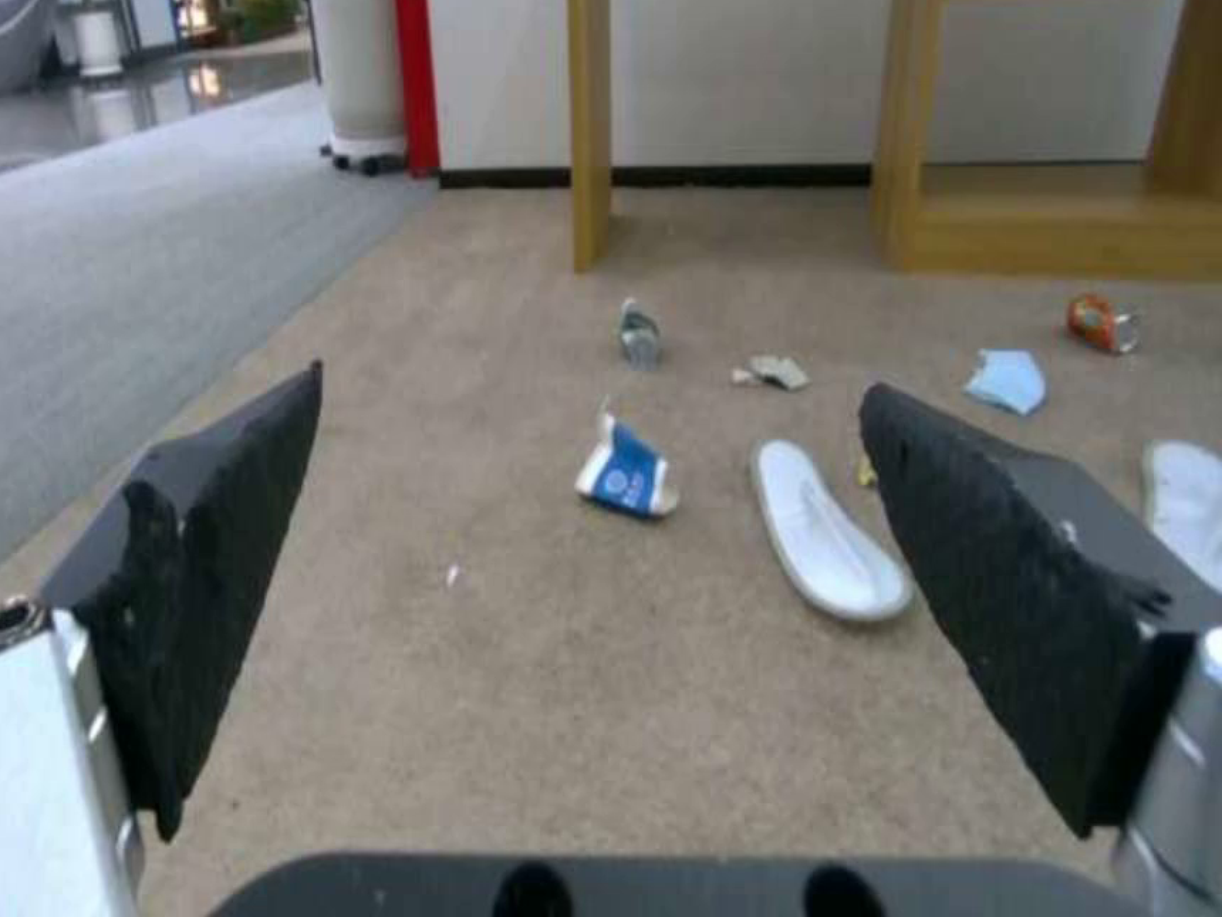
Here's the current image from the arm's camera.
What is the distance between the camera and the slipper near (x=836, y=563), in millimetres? Somewhere near 712 mm.
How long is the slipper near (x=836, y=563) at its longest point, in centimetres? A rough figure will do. I make the slipper near (x=836, y=563) about 24 cm.
